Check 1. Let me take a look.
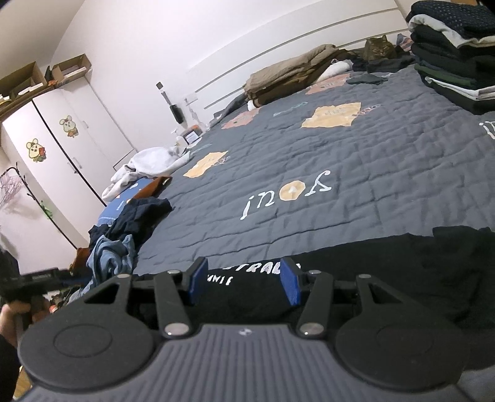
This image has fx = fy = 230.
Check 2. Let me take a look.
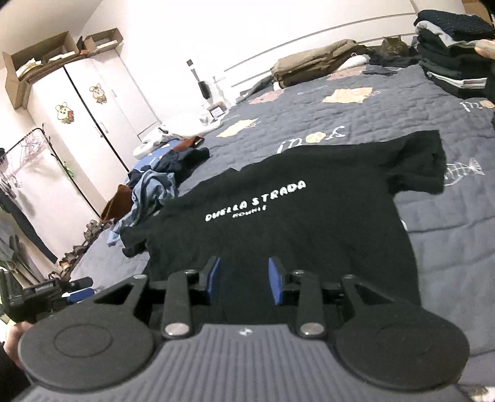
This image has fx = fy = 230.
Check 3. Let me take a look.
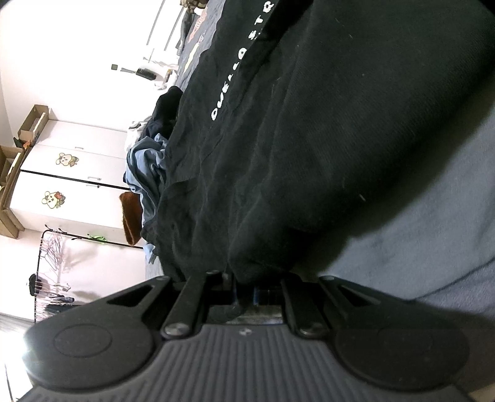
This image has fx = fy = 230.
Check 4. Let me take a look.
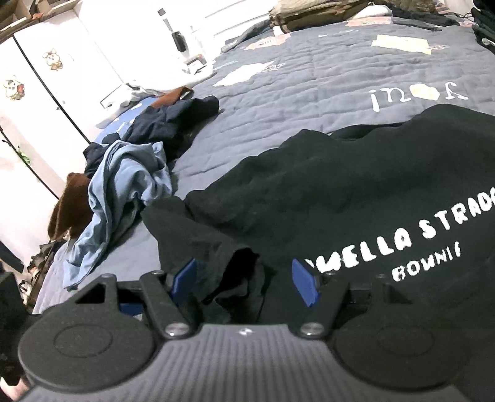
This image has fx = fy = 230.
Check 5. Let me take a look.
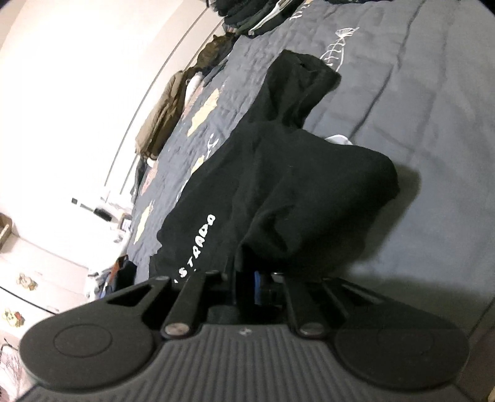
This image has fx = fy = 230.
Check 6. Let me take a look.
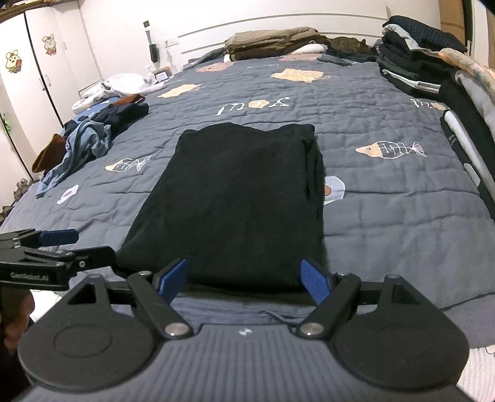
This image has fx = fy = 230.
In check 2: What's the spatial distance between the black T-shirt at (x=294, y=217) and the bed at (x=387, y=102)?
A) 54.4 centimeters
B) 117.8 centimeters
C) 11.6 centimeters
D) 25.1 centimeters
A
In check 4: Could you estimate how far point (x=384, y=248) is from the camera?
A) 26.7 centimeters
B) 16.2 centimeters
B
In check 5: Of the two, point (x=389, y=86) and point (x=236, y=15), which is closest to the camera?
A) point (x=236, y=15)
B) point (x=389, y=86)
B
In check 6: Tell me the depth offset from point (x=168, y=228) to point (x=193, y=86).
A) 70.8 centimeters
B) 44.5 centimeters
A
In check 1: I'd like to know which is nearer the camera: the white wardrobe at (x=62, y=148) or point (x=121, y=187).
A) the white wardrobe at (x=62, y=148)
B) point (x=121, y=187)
B
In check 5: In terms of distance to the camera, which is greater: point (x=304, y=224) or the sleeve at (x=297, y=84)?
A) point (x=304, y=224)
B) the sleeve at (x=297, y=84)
B
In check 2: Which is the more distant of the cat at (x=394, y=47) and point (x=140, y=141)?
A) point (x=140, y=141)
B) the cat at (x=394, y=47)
A
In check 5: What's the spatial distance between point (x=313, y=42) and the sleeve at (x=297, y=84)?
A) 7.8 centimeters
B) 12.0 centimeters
B
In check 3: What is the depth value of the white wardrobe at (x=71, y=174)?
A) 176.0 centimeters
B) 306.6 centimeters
A
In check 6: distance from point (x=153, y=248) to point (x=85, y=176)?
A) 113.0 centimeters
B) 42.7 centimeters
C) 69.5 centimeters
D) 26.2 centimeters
B
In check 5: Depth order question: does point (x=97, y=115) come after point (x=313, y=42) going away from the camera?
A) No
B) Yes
B
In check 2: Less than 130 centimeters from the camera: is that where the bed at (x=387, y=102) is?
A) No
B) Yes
B
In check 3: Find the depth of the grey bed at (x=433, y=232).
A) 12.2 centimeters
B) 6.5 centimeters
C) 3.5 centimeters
B
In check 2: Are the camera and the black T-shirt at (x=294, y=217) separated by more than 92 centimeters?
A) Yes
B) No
B
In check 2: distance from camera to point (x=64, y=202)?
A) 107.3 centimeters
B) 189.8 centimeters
B
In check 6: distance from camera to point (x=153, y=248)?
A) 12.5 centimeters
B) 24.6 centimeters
B
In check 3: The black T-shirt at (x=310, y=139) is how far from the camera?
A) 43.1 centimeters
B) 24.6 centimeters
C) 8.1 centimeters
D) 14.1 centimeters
C
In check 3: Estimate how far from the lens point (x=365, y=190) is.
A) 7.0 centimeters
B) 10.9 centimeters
A
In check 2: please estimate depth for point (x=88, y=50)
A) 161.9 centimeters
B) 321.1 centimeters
A
